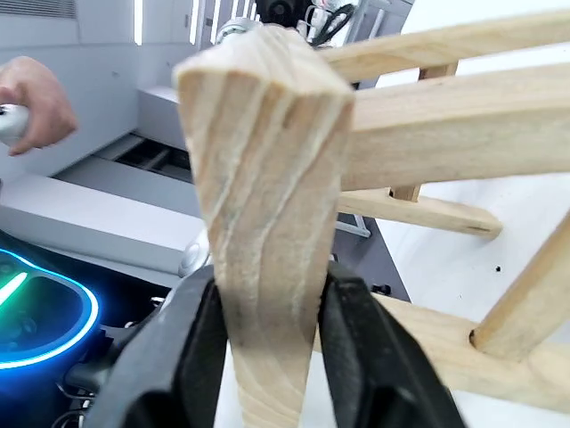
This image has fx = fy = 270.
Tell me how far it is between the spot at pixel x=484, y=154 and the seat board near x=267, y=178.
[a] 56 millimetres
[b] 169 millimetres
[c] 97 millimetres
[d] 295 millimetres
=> [a] 56 millimetres
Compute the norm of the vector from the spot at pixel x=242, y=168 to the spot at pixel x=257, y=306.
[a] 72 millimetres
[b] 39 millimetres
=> [b] 39 millimetres
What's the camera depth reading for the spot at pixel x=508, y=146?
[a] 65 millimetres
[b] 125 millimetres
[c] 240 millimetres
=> [a] 65 millimetres
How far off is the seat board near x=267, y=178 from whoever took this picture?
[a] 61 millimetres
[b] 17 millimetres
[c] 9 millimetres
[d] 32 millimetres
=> [a] 61 millimetres
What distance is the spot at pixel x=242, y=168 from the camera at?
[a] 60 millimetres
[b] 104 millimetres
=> [a] 60 millimetres
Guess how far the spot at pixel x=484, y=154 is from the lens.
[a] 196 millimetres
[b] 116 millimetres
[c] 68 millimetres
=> [c] 68 millimetres
